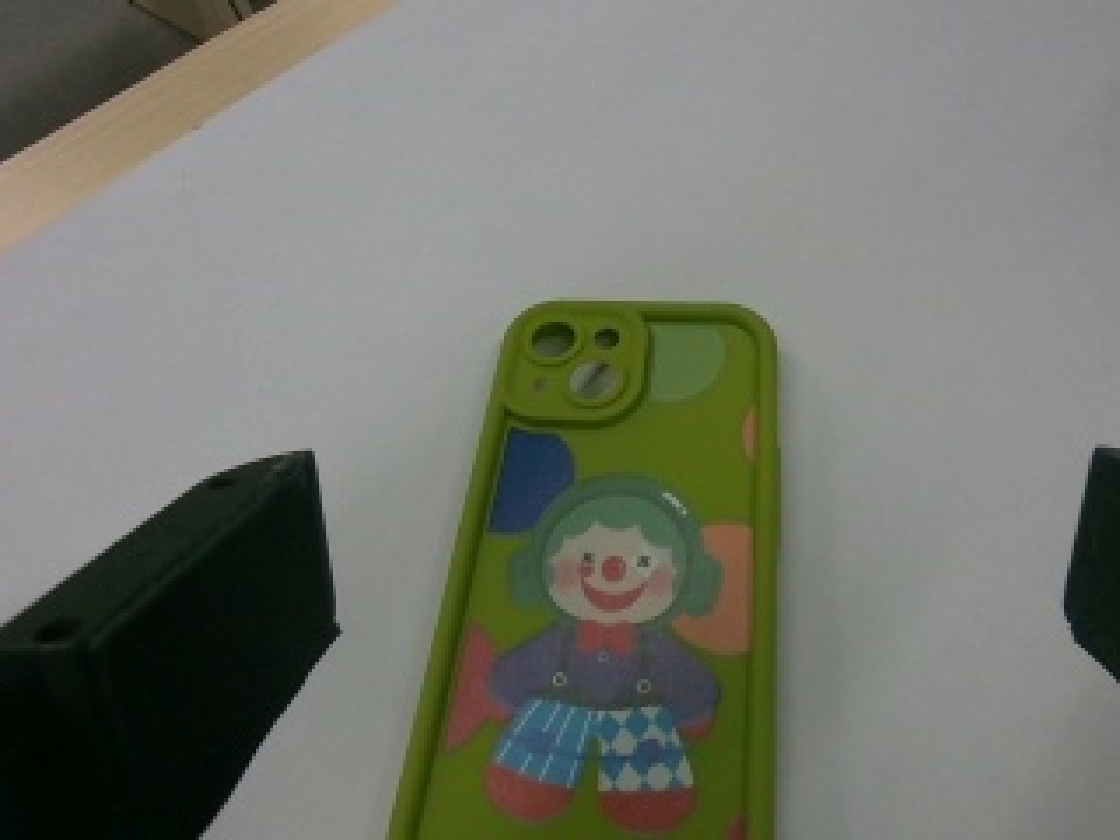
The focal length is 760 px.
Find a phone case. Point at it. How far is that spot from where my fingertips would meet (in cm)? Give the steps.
Where the fingertips would meet: pixel (701, 470), depth ≈ 11.4 cm
Phone case: pixel (596, 708), depth ≈ 16.2 cm
Forward = object depth − fingertip depth = 16.2 − 11.4 = 4.8 cm
Right of the fingertips ≈ -1.8 cm
Down from the fingertips ≈ 5.4 cm
Distance = √(forward² + right² + down²) = √(4.8² + (-1.8)² + 5.4²) = 7.4 cm
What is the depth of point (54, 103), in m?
1.511
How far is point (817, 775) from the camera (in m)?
0.161
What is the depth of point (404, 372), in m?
0.231
